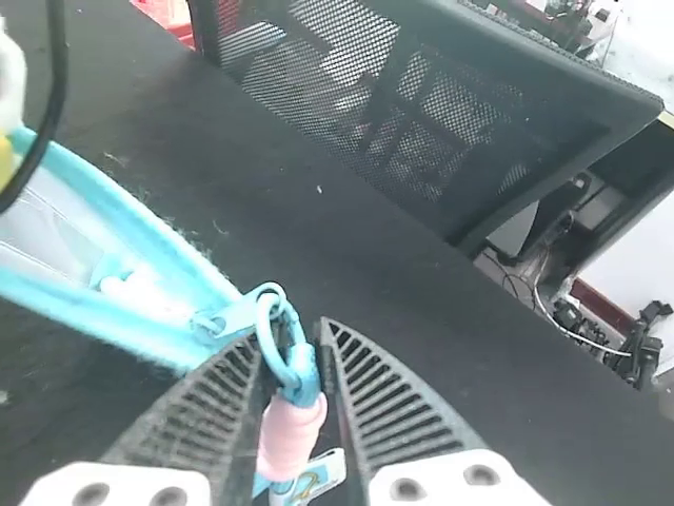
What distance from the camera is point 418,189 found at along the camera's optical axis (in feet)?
1.741

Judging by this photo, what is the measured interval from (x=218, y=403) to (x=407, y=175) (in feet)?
1.511

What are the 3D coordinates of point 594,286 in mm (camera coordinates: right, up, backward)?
(654, -95, -1193)

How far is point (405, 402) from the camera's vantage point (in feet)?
0.316

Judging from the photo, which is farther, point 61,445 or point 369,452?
point 61,445

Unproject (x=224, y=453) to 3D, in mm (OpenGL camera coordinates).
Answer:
(-19, -37, -85)

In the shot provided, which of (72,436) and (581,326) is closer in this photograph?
(72,436)

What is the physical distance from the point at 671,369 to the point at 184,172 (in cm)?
110.2

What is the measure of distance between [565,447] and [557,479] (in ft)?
0.090

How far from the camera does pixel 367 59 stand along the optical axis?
0.481 m

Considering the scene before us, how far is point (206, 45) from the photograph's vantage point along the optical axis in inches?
23.14

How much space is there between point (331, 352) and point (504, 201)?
40.0 centimetres

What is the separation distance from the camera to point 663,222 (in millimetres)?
1017

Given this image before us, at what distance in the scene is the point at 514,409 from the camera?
1.171 ft

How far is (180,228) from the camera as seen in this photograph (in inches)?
14.59

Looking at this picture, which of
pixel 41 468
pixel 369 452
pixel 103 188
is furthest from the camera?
pixel 41 468

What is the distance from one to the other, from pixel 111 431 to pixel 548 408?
30.5 cm

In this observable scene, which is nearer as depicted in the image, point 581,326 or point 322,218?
point 322,218

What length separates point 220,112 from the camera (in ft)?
1.566

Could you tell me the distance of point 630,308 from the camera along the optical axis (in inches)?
45.74

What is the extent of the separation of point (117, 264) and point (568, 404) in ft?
1.172

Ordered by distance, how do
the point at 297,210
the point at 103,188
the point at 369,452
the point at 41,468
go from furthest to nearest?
the point at 297,210, the point at 41,468, the point at 103,188, the point at 369,452

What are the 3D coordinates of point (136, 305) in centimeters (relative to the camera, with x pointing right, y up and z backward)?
(-6.0, -1.8, -14.7)
